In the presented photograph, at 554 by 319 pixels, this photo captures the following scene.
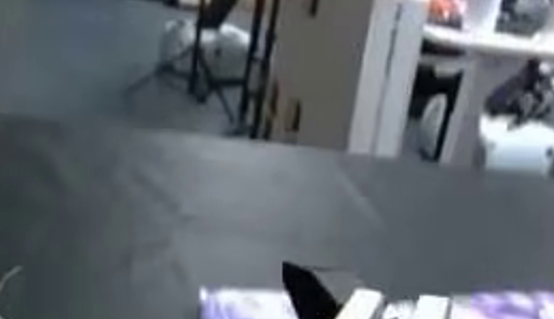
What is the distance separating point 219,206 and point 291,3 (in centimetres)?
144.4

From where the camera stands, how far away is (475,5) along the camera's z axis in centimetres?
157.9

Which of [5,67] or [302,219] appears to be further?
[5,67]

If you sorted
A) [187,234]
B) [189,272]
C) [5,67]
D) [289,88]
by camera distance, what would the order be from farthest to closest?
1. [5,67]
2. [289,88]
3. [187,234]
4. [189,272]

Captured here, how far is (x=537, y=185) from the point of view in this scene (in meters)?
0.749

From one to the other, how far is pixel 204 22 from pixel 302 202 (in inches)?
139.82

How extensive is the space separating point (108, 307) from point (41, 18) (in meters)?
4.773

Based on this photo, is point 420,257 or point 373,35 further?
point 373,35

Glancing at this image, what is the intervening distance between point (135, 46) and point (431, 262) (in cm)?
407.6

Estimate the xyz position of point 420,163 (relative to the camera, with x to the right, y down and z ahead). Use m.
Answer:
(0.138, 0.003, 0.748)

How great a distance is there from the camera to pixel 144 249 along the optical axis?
0.483m

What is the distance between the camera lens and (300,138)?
5.919ft

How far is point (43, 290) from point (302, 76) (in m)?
1.439

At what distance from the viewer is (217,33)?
3966 millimetres

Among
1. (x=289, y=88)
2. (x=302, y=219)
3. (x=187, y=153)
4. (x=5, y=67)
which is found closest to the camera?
(x=302, y=219)

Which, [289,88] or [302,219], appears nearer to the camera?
[302,219]

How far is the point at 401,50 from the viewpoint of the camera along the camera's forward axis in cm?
144.4

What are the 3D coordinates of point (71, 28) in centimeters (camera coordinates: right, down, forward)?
(-138.4, -88.2, 457.5)

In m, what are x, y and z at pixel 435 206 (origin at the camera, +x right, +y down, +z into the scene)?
(0.132, 0.039, 0.654)

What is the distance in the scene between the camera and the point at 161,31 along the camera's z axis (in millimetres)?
5026

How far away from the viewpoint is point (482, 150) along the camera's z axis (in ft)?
10.009

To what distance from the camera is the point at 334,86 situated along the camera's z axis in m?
1.583

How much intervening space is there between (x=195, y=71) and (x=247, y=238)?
3205mm
